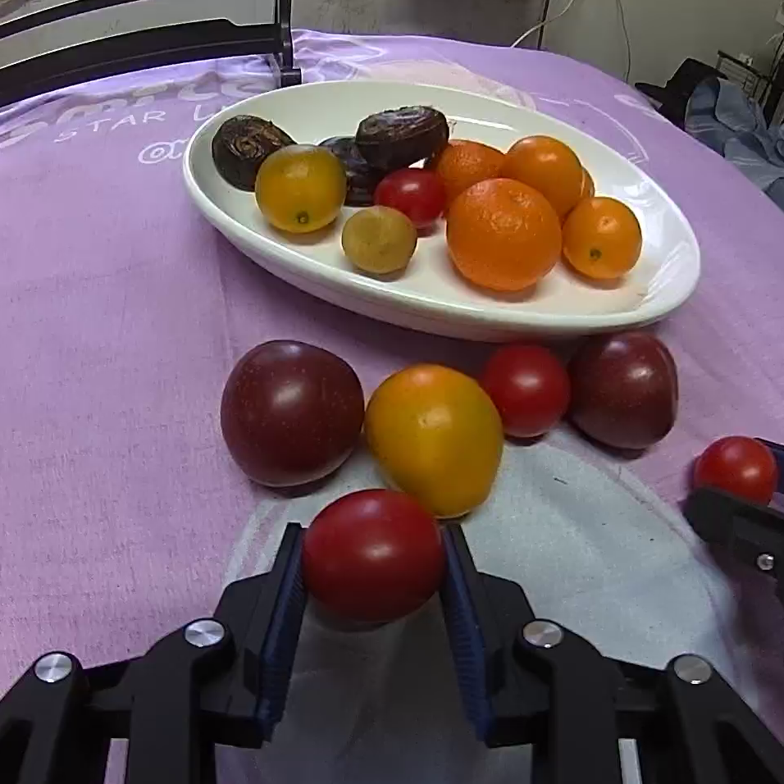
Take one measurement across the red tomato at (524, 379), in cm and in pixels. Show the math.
Real size ≈ 2.9 cm
Edges: (508, 346), (549, 430)
Size in the image = √((549 − 508)² + (430 − 346)²) = 93 px
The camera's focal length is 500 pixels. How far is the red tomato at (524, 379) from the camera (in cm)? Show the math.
Depth = focal length × real size ÷ size in the image = 500 × 2.9 ÷ 93 = 15.6 cm
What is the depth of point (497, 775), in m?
0.097
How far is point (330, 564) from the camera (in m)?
0.101
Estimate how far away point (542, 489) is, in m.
0.149
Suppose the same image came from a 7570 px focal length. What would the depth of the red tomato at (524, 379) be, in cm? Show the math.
Depth = focal length × real size ÷ size in the image = 7570 × 2.9 ÷ 93 = 236.1 cm
